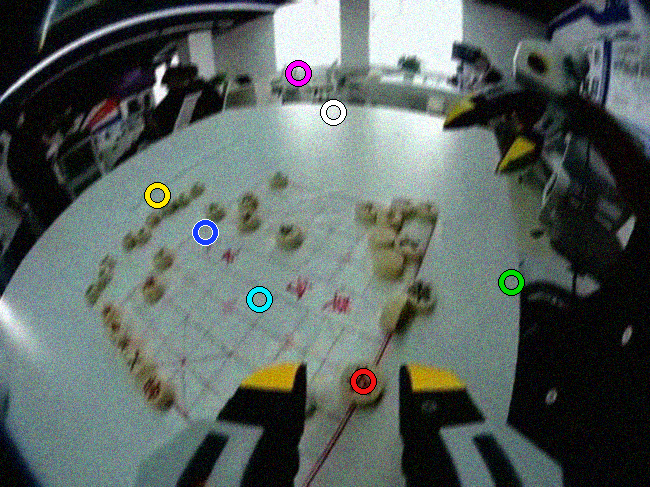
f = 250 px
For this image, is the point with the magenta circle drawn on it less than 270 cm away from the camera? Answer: No
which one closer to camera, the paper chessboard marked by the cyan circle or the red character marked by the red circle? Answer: The red character
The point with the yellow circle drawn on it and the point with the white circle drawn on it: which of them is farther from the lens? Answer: The point with the white circle drawn on it
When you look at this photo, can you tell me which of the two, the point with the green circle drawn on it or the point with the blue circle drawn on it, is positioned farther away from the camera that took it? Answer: The point with the blue circle drawn on it
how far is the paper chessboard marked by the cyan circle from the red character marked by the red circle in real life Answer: 10.6 cm
